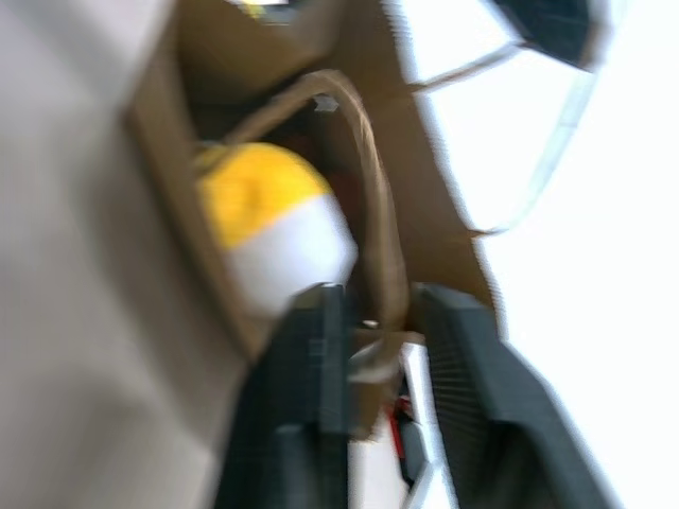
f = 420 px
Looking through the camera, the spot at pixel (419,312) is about 9.1 centimetres away.
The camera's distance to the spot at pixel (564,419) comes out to 6.1 centimetres.
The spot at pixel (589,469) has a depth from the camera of 5.8 centimetres.
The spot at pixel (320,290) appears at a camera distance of 8.8 centimetres.
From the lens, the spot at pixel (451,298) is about 8.2 centimetres away.
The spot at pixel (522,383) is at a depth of 6.3 centimetres.
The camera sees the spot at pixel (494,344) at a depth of 6.9 centimetres.
